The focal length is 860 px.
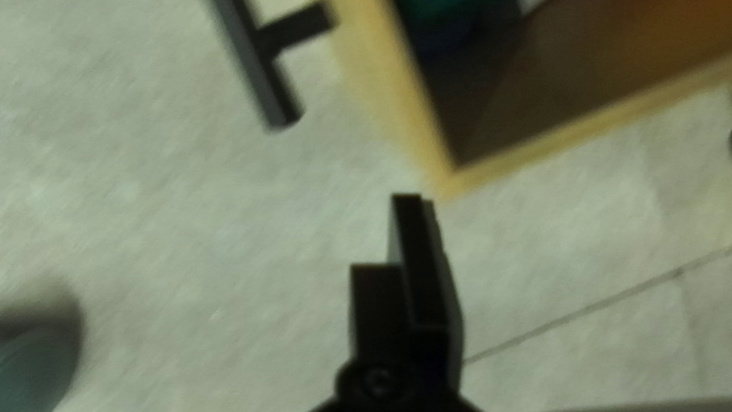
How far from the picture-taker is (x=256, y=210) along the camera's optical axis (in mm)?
350

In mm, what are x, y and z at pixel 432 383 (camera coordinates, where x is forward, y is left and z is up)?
(107, -8, -22)

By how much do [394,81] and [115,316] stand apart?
203 millimetres

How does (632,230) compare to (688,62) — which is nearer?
(688,62)

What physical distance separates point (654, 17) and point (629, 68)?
3.6 cm

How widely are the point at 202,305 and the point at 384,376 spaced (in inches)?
10.25

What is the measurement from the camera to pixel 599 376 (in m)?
0.42

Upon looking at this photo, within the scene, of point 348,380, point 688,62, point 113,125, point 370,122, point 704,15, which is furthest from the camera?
point 370,122

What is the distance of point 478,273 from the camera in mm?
383

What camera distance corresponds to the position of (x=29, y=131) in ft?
1.04

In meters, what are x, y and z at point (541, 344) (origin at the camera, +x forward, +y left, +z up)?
(0.402, -0.080, -0.064)

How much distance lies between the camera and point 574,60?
0.781ft

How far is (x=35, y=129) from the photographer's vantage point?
1.044 feet

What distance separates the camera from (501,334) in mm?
396

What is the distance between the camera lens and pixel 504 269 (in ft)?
1.26

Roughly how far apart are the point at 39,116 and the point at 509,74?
178 mm

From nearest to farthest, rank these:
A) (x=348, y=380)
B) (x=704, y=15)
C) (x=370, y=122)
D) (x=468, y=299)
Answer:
1. (x=348, y=380)
2. (x=704, y=15)
3. (x=370, y=122)
4. (x=468, y=299)

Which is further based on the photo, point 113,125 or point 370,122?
point 370,122

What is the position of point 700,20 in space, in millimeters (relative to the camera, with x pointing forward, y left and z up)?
(231, -88, 49)

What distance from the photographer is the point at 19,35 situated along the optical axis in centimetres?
30.6

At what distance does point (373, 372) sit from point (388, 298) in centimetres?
2.3

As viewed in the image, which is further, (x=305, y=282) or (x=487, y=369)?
(x=487, y=369)
